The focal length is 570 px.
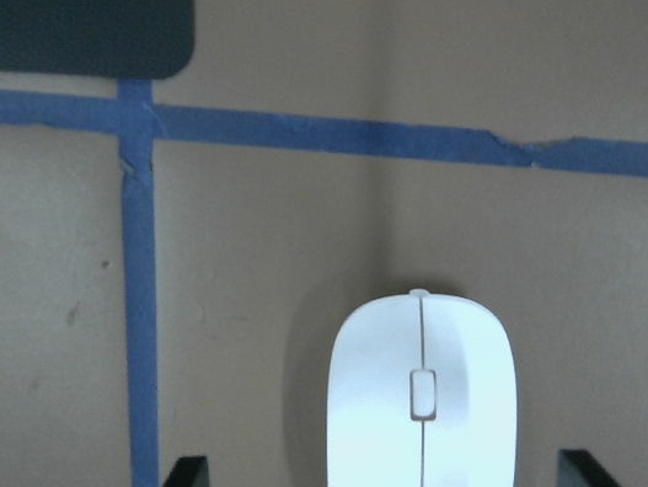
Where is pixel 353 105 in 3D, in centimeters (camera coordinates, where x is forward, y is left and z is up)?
(16.3, -0.8, 4.0)

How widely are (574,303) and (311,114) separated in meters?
0.100

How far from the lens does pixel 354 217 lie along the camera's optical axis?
0.173 m

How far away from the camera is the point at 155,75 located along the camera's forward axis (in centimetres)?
16.4

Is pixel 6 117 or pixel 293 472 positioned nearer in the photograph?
pixel 6 117

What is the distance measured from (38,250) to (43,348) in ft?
0.114

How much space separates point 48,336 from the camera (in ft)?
0.626

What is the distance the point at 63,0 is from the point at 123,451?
0.484ft

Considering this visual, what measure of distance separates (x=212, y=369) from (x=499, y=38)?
135 millimetres

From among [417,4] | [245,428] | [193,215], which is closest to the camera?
[417,4]

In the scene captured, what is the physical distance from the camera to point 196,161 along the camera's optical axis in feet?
0.560

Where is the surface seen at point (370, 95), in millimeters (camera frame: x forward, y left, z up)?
(162, -13, 42)

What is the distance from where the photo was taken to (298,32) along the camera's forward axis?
15.9 centimetres

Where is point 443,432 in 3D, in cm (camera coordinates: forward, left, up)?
(16.4, -3.5, -5.5)

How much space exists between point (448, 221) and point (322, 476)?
0.335 feet

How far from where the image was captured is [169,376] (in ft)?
0.632

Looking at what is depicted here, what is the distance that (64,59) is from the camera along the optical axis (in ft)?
0.538

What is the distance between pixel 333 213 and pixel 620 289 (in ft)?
0.304

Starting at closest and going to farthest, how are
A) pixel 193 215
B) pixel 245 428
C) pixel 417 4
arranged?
pixel 417 4, pixel 193 215, pixel 245 428

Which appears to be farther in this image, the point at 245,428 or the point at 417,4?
the point at 245,428

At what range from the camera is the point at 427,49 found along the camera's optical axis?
15.8 cm

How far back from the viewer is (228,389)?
0.632ft

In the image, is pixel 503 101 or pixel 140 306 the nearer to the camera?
pixel 503 101
